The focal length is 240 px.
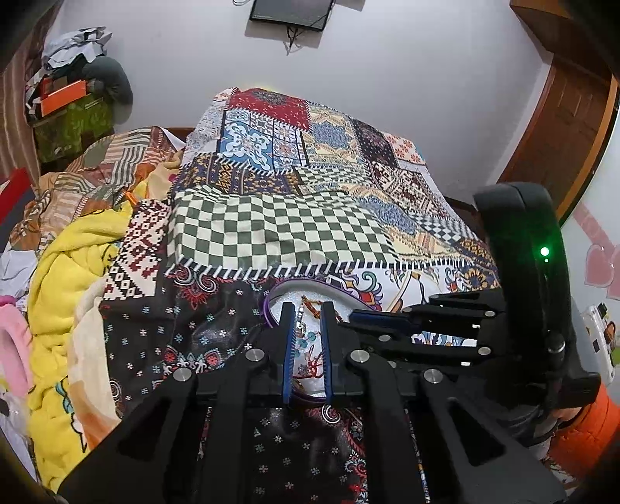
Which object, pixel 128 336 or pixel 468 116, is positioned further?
pixel 468 116

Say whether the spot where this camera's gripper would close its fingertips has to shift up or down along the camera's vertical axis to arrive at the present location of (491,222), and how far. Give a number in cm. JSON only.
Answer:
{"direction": "up", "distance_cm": 4.3}

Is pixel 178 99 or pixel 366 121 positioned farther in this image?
pixel 366 121

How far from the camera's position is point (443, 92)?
3.858 ft

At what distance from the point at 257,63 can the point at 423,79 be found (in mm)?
1031

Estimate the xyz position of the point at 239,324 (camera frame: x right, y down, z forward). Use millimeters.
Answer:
(-60, 63, 187)

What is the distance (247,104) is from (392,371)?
656 millimetres

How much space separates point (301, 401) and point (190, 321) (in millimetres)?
106

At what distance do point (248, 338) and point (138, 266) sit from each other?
0.131 m

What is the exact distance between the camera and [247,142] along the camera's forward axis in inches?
18.32

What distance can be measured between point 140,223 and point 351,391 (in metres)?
0.290

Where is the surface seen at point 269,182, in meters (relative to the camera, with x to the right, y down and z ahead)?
(-0.079, -0.128, 0.438)

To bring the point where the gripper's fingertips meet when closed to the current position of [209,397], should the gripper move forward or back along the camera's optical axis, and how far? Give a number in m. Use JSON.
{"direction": "back", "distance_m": 0.070}

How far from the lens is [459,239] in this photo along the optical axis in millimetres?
388

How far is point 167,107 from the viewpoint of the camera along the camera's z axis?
1069mm

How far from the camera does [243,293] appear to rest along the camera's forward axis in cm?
20.9

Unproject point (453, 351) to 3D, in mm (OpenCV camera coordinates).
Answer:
(70, 50, 94)

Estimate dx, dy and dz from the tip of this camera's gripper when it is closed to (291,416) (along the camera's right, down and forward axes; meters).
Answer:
(-0.014, 0.090, 0.016)

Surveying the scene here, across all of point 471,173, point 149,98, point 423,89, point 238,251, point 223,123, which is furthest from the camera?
point 471,173

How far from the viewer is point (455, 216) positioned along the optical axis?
1.937 ft

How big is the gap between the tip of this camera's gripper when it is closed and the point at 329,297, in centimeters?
7.6

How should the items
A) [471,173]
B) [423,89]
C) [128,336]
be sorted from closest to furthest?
[128,336]
[423,89]
[471,173]

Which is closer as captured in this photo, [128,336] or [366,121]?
[128,336]

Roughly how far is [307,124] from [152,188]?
45.2 cm

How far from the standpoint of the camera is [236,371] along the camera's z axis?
0.069m

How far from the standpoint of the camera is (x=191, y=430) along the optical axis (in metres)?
0.048

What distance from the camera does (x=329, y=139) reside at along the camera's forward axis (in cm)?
61.4
